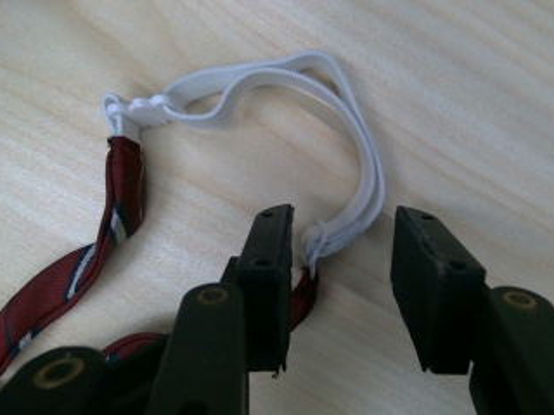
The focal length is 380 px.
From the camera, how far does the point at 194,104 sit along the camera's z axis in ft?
0.38

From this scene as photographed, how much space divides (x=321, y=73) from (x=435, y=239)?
2.46 inches

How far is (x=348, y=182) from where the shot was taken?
0.11 m

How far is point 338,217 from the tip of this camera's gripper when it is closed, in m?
0.006

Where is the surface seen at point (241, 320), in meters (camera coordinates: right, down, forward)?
(-0.006, 0.019, 0.063)

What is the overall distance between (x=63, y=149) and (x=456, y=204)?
123 mm

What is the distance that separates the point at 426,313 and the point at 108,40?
0.12 m

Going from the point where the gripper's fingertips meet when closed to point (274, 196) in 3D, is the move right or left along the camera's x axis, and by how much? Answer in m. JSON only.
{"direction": "left", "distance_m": 0.018}

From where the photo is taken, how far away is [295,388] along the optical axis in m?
0.12

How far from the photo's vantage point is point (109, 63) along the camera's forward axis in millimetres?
118

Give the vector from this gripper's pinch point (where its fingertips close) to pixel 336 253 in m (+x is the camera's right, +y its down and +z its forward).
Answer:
(0.001, 0.006, 0.005)

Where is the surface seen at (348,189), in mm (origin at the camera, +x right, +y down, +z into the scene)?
(22, -6, 114)

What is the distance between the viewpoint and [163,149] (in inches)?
4.66

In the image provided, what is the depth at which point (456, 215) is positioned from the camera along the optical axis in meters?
0.11

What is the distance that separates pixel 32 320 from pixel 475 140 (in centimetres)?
14.7

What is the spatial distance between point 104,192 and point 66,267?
26 mm

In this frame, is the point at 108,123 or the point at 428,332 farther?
the point at 108,123

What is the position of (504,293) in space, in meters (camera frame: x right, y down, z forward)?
(0.042, 0.016, 0.066)

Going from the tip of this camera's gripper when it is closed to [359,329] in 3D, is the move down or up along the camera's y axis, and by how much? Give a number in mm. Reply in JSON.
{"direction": "down", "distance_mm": 30}

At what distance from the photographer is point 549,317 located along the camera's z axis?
59mm

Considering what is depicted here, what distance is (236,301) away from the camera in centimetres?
6.7

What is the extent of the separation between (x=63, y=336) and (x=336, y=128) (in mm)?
110

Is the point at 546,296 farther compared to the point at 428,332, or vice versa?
the point at 546,296

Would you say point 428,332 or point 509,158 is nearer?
point 428,332

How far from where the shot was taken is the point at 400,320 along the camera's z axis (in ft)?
0.38
